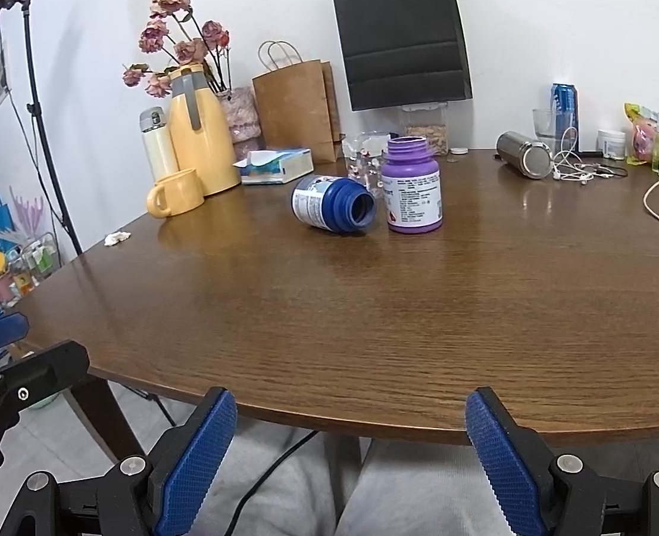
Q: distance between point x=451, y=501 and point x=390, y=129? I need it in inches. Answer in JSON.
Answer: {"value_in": 32.0}
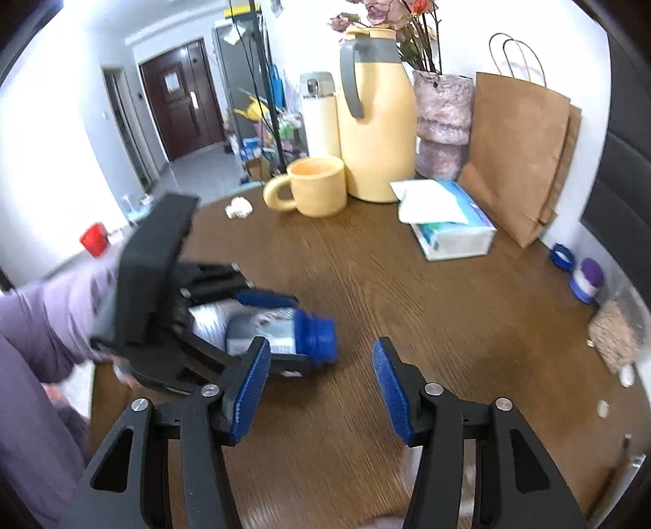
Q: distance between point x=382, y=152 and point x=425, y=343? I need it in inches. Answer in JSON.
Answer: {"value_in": 11.3}
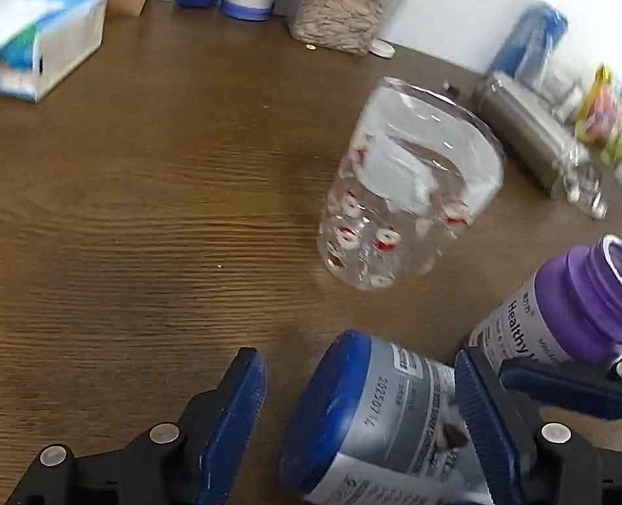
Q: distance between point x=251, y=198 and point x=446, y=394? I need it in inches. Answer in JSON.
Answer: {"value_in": 6.5}
